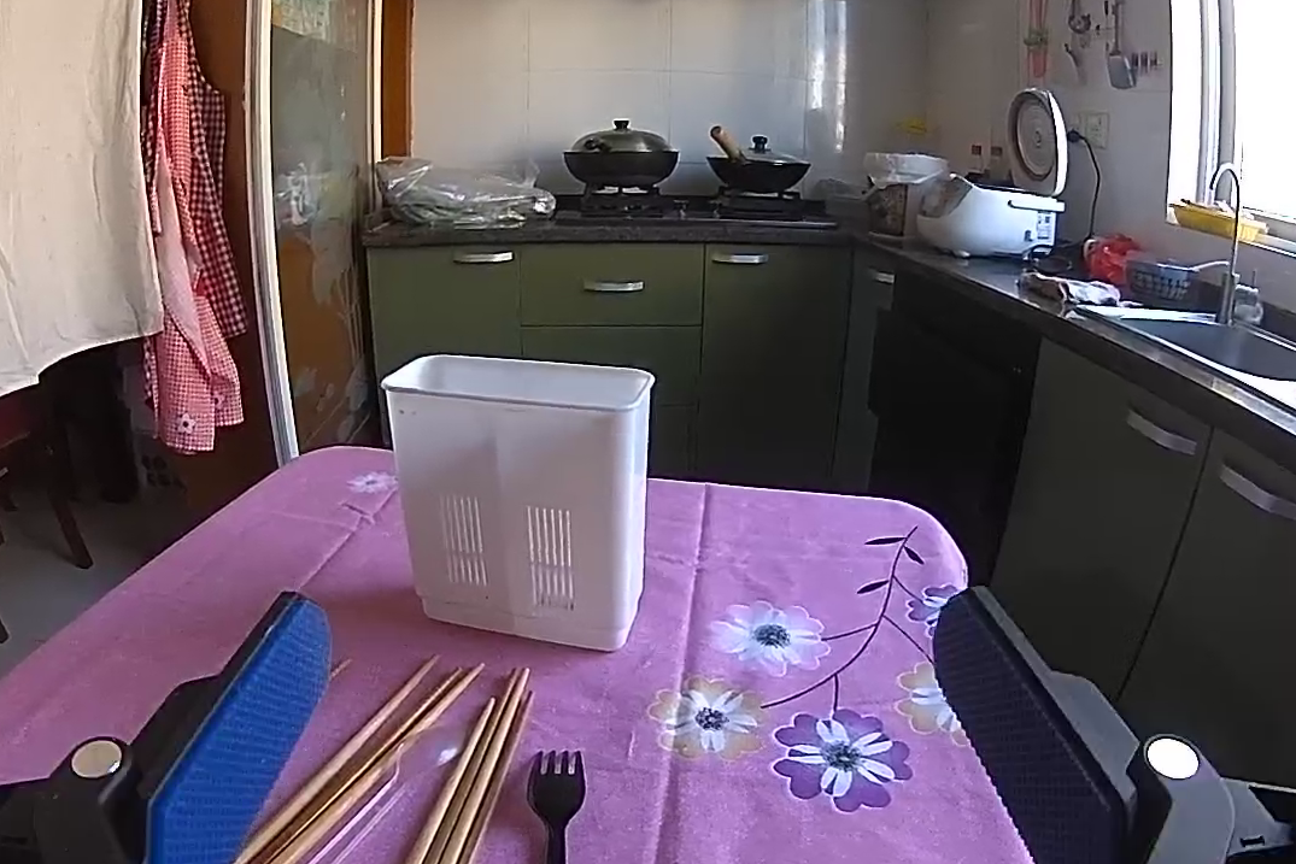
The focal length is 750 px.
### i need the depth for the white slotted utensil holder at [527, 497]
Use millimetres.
394 millimetres

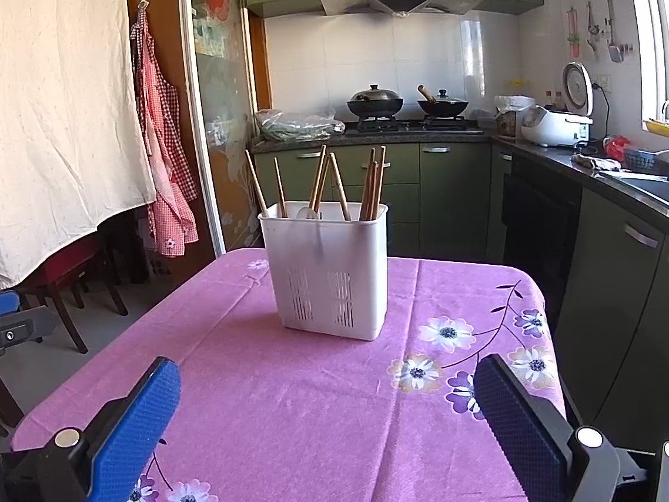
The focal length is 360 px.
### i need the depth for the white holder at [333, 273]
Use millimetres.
412 millimetres

